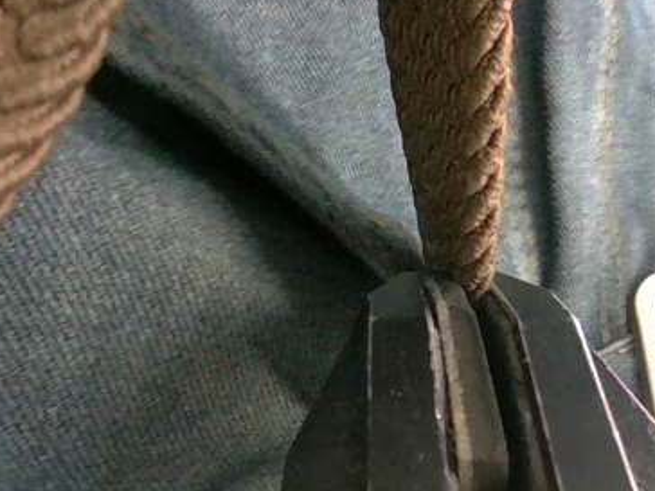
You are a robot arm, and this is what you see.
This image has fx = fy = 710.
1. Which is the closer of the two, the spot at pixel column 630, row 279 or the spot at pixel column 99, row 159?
Should be the spot at pixel column 99, row 159.
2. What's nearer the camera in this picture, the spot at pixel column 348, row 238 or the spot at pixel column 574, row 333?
Closer: the spot at pixel column 574, row 333
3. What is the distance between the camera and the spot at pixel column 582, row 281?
5.6 inches from the camera.
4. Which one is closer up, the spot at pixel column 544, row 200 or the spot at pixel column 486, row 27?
The closer one is the spot at pixel column 486, row 27.
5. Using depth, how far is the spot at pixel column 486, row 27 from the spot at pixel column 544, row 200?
approx 3.1 inches
